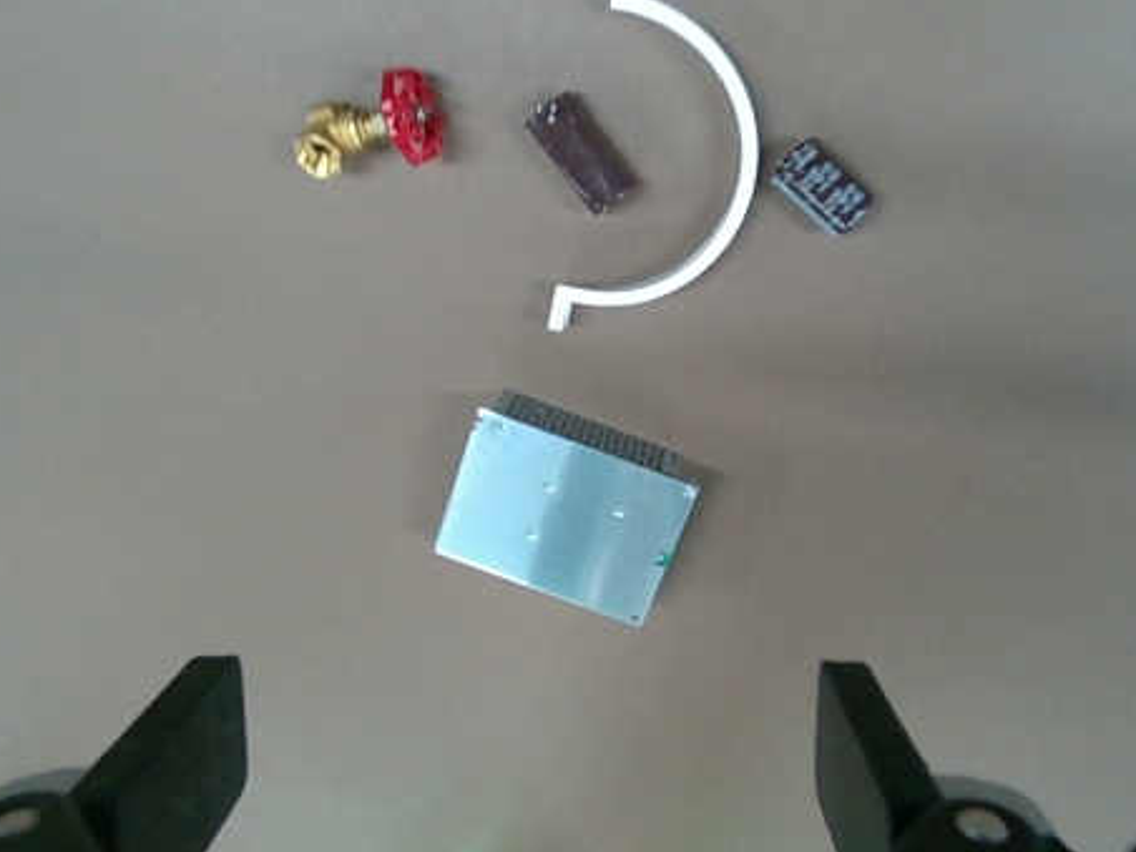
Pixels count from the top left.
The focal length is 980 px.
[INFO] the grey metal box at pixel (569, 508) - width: 12.9 cm
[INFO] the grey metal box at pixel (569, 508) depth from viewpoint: 55.2 cm
